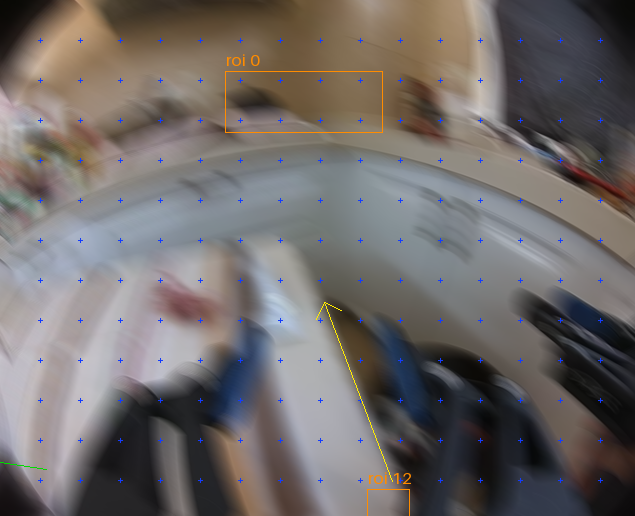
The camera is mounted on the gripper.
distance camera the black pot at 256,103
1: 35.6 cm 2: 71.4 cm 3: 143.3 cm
2
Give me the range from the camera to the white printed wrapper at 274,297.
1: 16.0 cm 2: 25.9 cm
2
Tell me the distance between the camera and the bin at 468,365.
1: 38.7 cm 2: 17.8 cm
1
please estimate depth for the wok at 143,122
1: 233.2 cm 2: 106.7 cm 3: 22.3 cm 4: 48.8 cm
4
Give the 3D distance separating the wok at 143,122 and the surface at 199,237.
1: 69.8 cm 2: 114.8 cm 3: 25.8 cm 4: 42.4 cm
4
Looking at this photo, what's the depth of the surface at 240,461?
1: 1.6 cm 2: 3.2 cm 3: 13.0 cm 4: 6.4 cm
3
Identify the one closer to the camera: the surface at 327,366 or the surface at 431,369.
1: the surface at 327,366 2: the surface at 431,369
2
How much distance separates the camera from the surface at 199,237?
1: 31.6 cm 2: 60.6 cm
2
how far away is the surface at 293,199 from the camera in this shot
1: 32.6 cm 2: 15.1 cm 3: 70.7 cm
3
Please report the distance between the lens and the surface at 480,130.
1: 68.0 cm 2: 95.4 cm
1
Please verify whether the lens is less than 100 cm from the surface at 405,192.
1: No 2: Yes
2
